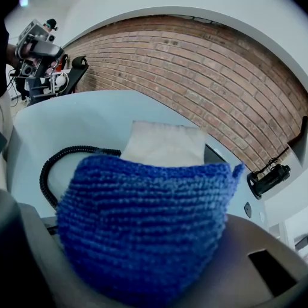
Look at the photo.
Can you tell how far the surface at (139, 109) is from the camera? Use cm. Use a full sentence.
The surface at (139, 109) is at a depth of 41.7 centimetres.
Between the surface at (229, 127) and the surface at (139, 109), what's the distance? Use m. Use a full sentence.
The surface at (229, 127) and the surface at (139, 109) are 0.543 metres apart.
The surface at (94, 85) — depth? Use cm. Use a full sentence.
The surface at (94, 85) is at a depth of 95.8 centimetres.
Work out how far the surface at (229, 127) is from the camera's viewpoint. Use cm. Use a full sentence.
In this image, the depth of the surface at (229, 127) is roughly 45.6 centimetres.
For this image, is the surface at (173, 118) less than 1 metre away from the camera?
yes
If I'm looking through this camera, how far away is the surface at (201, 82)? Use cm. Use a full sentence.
Looking through the camera, the surface at (201, 82) is about 42.7 centimetres away.
